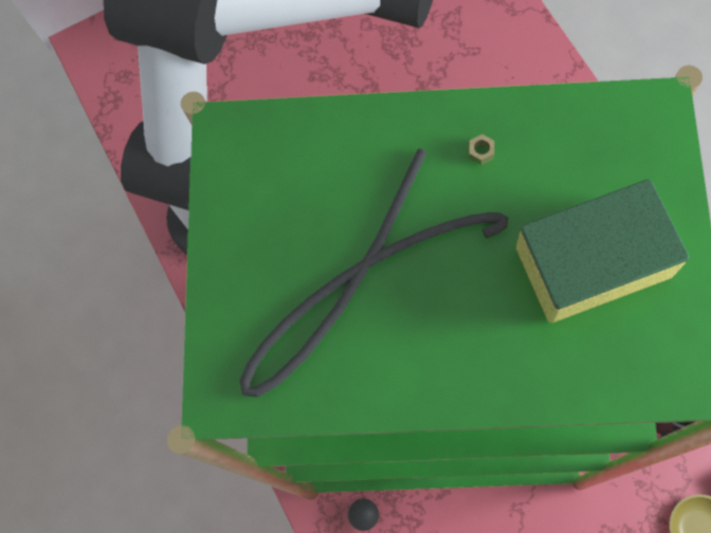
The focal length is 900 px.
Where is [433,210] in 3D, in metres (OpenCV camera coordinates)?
(0.051, -0.036, 0.592)

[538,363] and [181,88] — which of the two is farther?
[181,88]

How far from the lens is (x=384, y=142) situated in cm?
60.9

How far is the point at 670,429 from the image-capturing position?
3.594ft

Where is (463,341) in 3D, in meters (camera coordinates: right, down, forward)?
(0.068, 0.047, 0.565)

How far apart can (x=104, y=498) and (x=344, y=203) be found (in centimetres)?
139.5

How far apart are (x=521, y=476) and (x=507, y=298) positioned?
0.626m

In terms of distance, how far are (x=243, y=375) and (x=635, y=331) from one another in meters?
0.245

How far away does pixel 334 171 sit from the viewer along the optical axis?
60.6 centimetres

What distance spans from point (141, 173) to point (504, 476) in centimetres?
57.9

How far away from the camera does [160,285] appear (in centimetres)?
192.6

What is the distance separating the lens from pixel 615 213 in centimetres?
54.0

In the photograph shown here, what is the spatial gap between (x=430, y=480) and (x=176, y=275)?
0.445 metres

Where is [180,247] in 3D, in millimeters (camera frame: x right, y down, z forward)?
(-238, -25, 1238)

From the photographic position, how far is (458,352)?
1.847 feet

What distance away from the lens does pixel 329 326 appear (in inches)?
22.41

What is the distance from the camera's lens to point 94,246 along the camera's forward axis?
196.4 centimetres

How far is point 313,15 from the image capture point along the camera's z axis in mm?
999

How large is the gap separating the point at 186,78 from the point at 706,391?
646 mm
